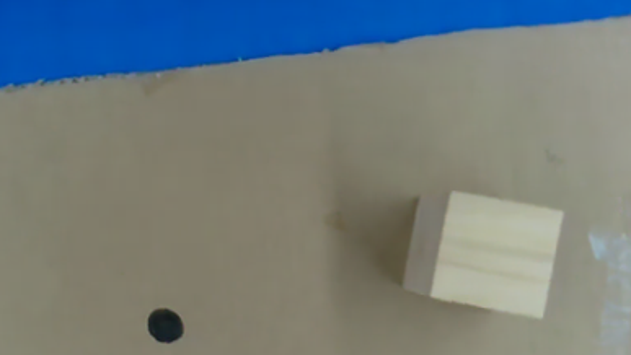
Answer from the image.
Looking at the picture, what's the actual width of the block (inches)?
Answer: 3.1in
How far off is the block from whoever took this picture (inches)?
Answer: 15.4in
